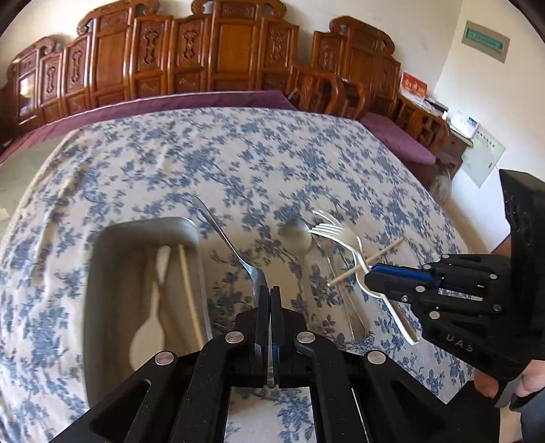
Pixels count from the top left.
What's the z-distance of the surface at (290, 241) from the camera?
The surface at (290, 241) sits about 302 mm away.
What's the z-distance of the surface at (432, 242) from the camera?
The surface at (432, 242) sits about 365 mm away.
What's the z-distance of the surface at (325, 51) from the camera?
The surface at (325, 51) sits about 1061 mm away.
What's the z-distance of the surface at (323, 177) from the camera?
The surface at (323, 177) sits about 424 mm away.
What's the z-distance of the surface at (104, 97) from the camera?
The surface at (104, 97) sits about 862 mm away.
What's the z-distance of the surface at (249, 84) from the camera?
The surface at (249, 84) sits about 1096 mm away.
